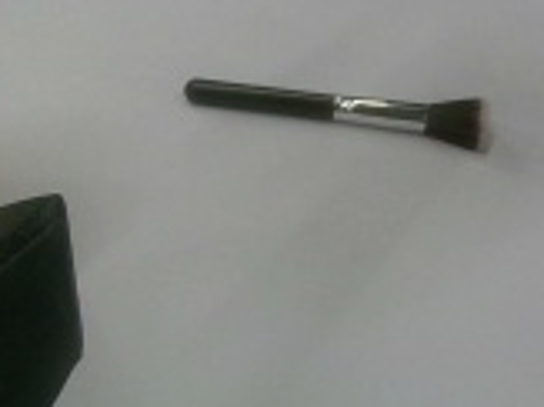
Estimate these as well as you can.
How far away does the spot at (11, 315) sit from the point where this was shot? 7.9 centimeters.
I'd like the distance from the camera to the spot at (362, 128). 35.4 centimeters.
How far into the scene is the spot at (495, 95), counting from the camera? 38.4 centimeters.
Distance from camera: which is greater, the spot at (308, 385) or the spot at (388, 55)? The spot at (388, 55).
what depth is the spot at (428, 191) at 32.0 centimeters.
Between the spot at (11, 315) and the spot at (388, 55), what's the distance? 35.7 centimeters.
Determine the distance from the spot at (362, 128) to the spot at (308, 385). 15.1 centimeters.
